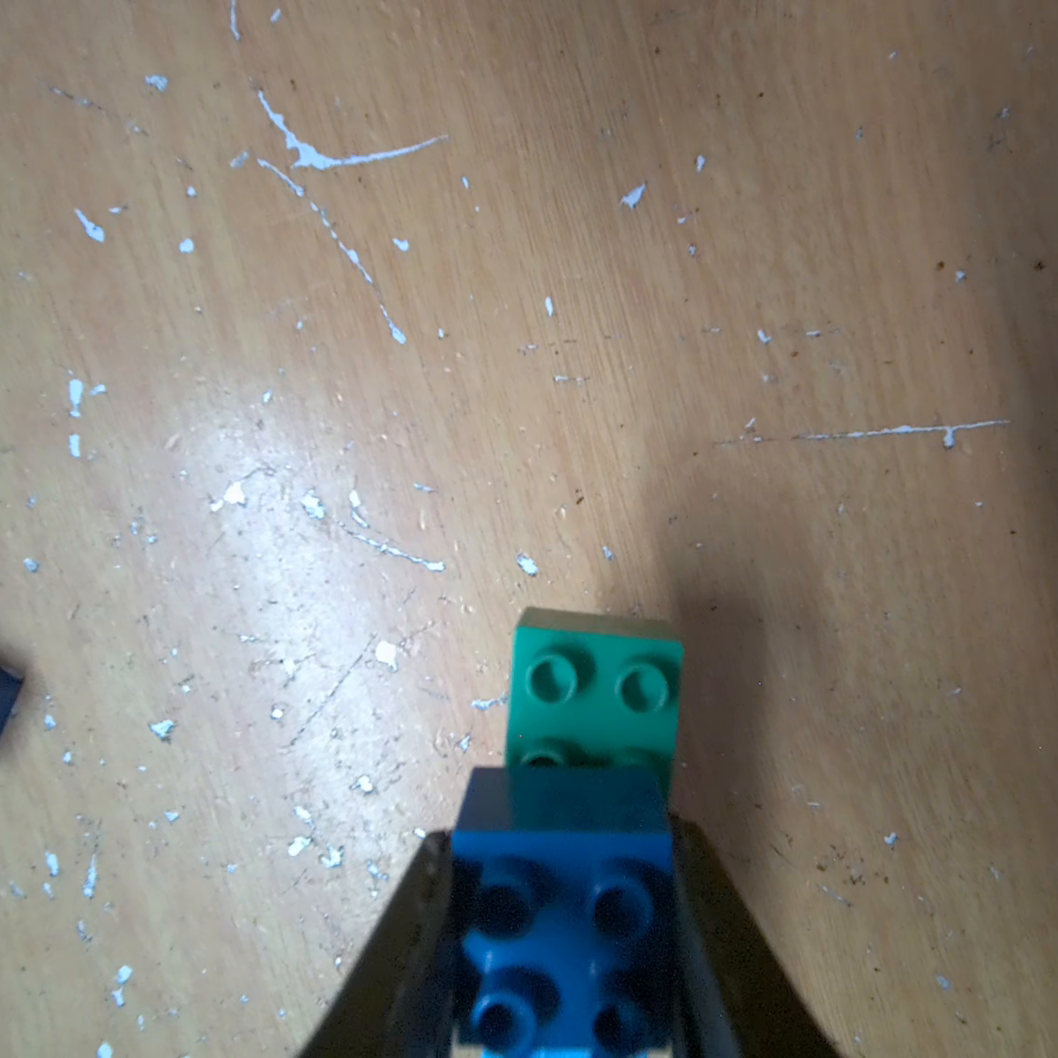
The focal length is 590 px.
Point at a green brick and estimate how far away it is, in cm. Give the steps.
Position in the image: (592, 689)
Opposite edges: (511, 690), (678, 712)
Size in pixels = sqrt((678 - 511)^2 + (712 - 690)^2) = 168 px
True size: about 3.0 cm
Distance from the camera = focal length * true size / size in pixels = 590 * 3.0 / 168 = 10.5 cm
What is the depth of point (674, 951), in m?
0.083
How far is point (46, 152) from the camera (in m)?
0.184
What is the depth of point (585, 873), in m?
0.083
